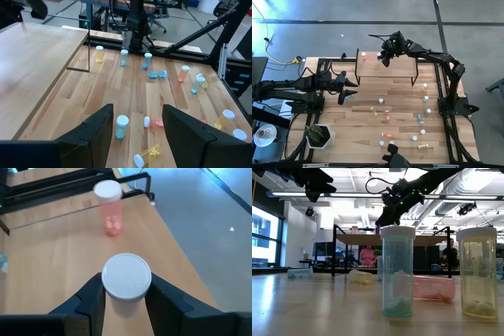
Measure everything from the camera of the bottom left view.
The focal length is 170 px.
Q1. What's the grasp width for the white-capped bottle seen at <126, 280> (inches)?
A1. 1.0 in.

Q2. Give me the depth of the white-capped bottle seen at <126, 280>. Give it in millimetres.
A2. 87 mm.

